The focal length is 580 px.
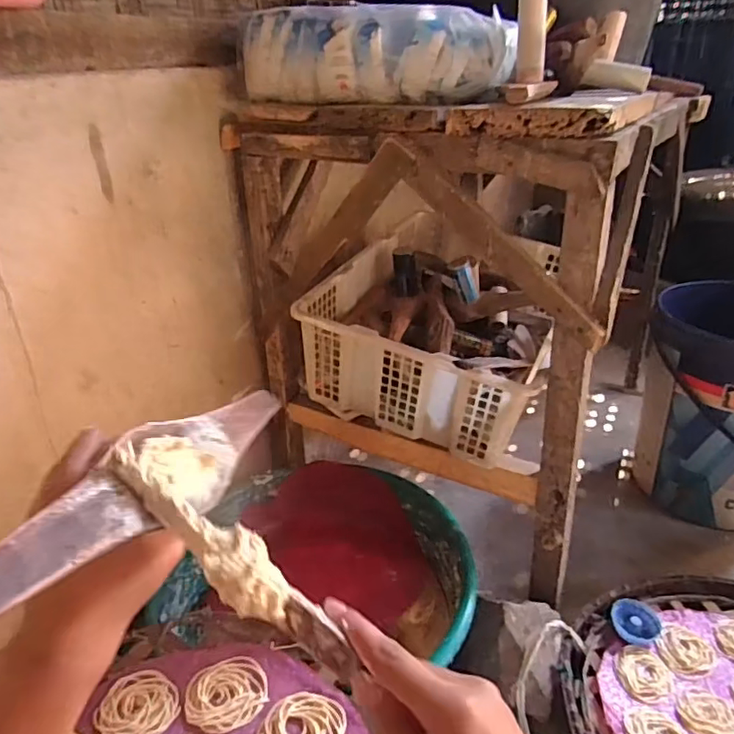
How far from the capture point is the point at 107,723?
525mm

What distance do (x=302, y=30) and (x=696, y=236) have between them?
1428mm

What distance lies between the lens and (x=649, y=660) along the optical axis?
2.508ft

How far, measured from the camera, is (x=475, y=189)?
1482mm

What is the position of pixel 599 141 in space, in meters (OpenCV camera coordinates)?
(0.234, -0.228, 0.585)

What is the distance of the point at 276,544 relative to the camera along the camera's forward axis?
0.957 meters

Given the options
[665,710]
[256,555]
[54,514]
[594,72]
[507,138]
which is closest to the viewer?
[54,514]

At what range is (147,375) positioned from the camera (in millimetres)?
780

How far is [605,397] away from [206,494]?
1341 millimetres

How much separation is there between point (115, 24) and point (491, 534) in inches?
38.14

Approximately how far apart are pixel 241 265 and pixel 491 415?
0.446 m

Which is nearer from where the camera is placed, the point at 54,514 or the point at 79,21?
the point at 54,514

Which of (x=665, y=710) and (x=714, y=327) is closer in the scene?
(x=665, y=710)

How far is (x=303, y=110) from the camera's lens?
0.734 metres

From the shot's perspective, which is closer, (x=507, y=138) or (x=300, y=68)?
(x=507, y=138)

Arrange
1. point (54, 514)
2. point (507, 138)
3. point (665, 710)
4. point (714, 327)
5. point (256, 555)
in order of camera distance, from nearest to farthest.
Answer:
point (54, 514) < point (256, 555) < point (507, 138) < point (665, 710) < point (714, 327)

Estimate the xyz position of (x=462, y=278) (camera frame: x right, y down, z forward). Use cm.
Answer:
(15.8, -14.7, 96.4)

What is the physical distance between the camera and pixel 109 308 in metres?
0.719

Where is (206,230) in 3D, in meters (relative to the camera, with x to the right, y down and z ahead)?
(-0.231, -0.197, 0.827)

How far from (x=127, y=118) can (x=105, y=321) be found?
244 mm

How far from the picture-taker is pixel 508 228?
2356 mm

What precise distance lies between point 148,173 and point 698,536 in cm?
108.6

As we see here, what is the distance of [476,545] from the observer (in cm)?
104.9
